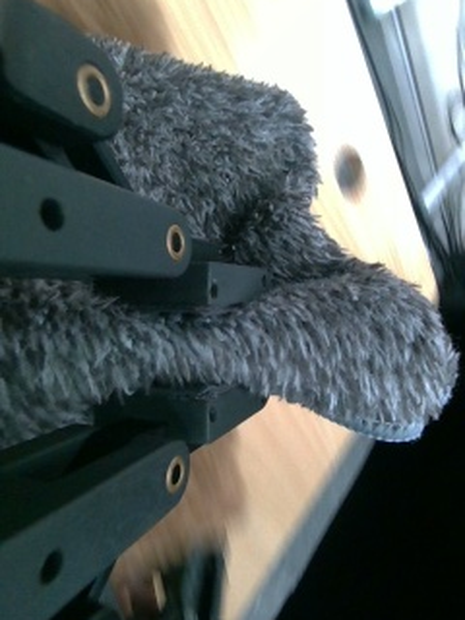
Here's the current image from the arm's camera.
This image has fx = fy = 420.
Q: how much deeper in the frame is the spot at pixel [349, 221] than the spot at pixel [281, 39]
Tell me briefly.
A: 0.09 m more distance.
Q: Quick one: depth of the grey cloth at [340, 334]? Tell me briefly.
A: 0.10 m from the camera.
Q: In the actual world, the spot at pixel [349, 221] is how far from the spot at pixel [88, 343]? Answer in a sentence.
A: That's roughly 0.41 m.
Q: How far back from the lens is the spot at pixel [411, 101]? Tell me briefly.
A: Estimated at 1.59 m.
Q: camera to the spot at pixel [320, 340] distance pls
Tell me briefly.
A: 0.10 m.
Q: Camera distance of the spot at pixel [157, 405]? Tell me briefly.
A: Maybe 0.09 m.
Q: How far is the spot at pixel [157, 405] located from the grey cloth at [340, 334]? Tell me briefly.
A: Roughly 0.05 m in a straight line.
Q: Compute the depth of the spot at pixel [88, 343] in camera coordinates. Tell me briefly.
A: Depth: 0.08 m.
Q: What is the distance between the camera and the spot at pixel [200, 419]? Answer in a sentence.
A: That's 0.08 m.
